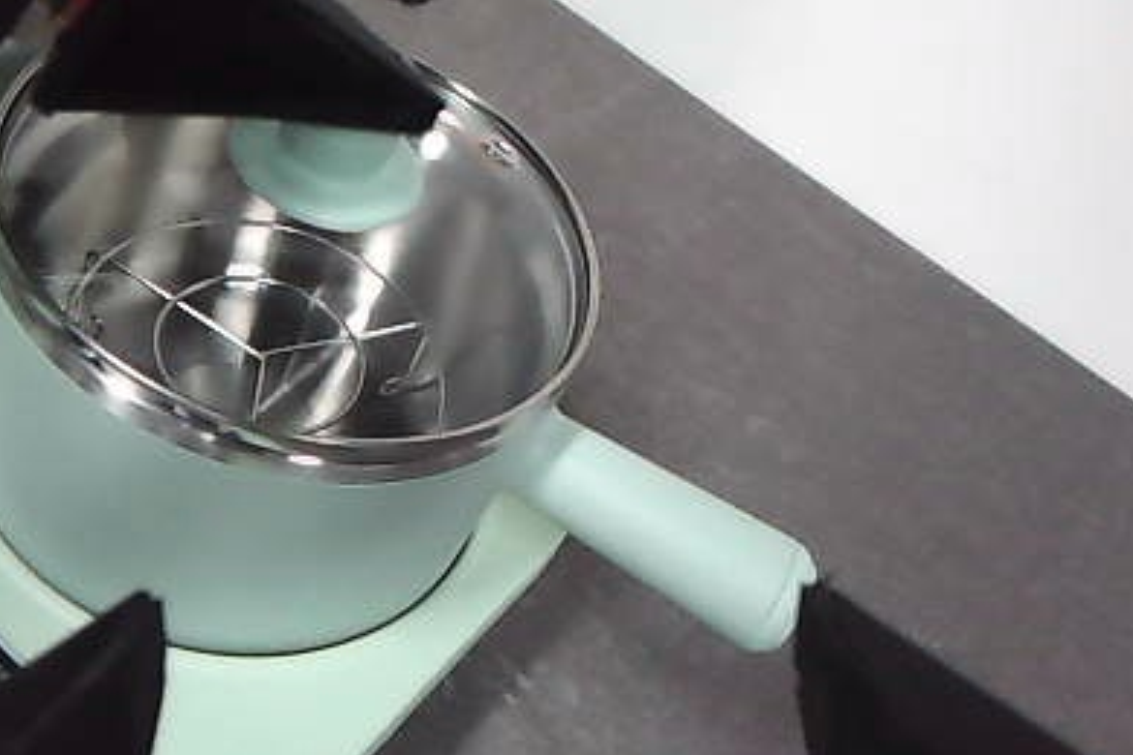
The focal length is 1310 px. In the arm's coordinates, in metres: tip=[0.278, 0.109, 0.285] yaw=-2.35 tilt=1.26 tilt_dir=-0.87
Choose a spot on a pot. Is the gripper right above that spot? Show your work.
Pot: pixel (196, 524)
Going straight down, the gripper lands: below the image
Offset right in the image: about -0.025 m
Offset up in the image: about 0.123 m
Image right, in the arm's axes = (cos(yaw), sin(yaw)) = (cos(-2.35), sin(-2.35)) = (-0.703, -0.711)
Image up, in the arm's axes = (-sin(yaw), cos(yaw)) = (0.711, -0.703)
Move = offset right * image right + offset up * image up = -0.025 * (-0.703, -0.711) + 0.123 * (0.711, -0.703) = (0.105, -0.069) m
Goal = tip + move = (0.278, 0.109) + (0.105, -0.069) = (0.383, 0.040) m
Length of the move = sqrt(0.105^2 + (-0.069)^2) = 0.126 m
Lined up (within 0.02 m)? 0.126 >= 0.02, so no
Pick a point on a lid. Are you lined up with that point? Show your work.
Lid: pixel (402, 283)
Going straight down, the gripper lands: below the image
Offset right in the image: about 0.018 m
Offset up in the image: about 0.227 m
Image right, in the arm's axes = (cos(yaw), sin(yaw)) = (cos(-2.35), sin(-2.35)) = (-0.703, -0.711)
Image up, in the arm's axes = (-sin(yaw), cos(yaw)) = (0.711, -0.703)
Move = offset right * image right + offset up * image up = 0.018 * (-0.703, -0.711) + 0.227 * (0.711, -0.703) = (0.149, -0.172) m
Goal = tip + move = (0.278, 0.109) + (0.149, -0.172) = (0.427, -0.063) m
Length of the move = sqrt(0.149^2 + (-0.172)^2) = 0.228 m
Lined up (within 0.02 m)? 0.228 >= 0.02, so no
